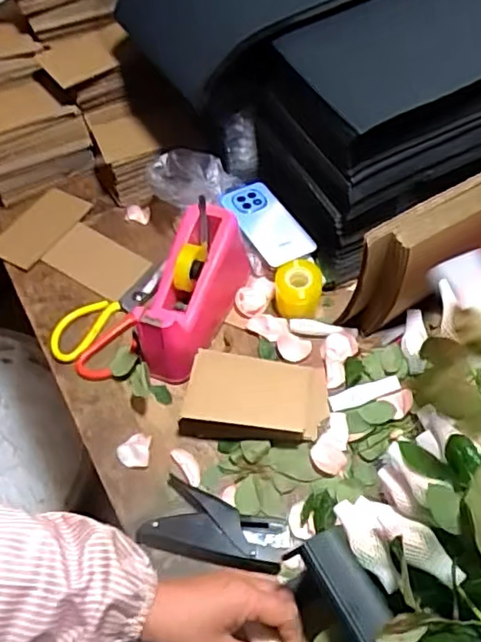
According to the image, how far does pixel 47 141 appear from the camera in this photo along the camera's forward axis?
2.855 feet

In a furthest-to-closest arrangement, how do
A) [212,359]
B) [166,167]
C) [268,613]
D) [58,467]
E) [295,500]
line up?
[58,467] → [166,167] → [212,359] → [295,500] → [268,613]

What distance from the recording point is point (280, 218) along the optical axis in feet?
2.727

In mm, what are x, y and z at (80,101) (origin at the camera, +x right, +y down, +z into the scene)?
(-215, -300, 877)

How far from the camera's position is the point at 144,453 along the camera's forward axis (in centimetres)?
70.4

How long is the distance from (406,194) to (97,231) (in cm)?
43.6

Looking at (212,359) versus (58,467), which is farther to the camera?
(58,467)

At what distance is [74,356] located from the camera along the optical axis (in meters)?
0.775

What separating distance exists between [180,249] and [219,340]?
127 millimetres

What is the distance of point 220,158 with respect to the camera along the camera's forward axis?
84.0 cm

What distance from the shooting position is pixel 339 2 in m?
0.687

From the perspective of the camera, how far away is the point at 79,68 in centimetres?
86.0

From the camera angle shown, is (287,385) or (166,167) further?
(166,167)

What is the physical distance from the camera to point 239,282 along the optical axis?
2.634ft

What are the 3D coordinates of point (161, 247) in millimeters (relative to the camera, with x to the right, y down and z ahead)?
(-106, -100, 869)

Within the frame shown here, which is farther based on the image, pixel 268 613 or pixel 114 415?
pixel 114 415

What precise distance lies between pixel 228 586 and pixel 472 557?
21.0 centimetres

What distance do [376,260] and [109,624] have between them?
42.6 cm

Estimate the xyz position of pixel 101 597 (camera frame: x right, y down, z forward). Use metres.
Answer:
(-0.104, 0.211, 0.469)

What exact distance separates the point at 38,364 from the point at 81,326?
1.891ft

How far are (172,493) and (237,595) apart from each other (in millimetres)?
197

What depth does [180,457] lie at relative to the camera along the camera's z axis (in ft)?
2.285

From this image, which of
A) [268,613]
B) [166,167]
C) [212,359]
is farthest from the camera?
[166,167]
